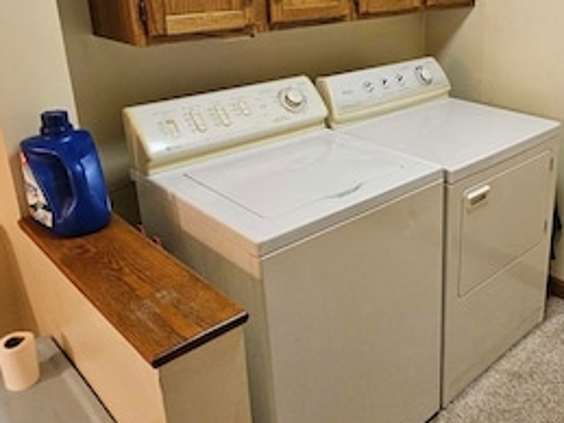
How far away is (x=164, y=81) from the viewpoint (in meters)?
2.00

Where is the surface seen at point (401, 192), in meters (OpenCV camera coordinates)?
(0.34, -0.05, 1.56)

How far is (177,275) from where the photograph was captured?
1.32 m

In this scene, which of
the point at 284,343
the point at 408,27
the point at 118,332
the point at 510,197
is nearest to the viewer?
the point at 118,332

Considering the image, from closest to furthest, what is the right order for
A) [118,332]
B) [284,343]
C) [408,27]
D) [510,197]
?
[118,332] < [284,343] < [510,197] < [408,27]

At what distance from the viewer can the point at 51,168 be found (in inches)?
58.9

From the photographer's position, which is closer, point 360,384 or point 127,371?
point 127,371

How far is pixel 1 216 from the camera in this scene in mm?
1860

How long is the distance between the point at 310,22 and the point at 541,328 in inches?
61.8

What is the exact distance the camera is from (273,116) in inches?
77.1

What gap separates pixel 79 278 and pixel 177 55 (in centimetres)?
89

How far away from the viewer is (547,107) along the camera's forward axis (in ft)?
7.16

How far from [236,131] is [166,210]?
1.09ft

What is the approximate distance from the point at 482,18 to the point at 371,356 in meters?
1.51

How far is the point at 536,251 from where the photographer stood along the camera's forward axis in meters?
2.10

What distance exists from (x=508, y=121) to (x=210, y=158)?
110cm

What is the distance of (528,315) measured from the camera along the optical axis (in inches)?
87.5

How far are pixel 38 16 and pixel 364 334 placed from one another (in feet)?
3.70

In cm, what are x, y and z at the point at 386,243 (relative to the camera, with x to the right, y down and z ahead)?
(30, 8, 158)

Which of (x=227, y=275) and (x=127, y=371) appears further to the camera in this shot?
(x=227, y=275)

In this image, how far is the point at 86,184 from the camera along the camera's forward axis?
1.51m

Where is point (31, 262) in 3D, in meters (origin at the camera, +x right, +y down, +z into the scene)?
(-0.60, 0.11, 1.72)

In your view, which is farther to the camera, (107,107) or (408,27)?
(408,27)
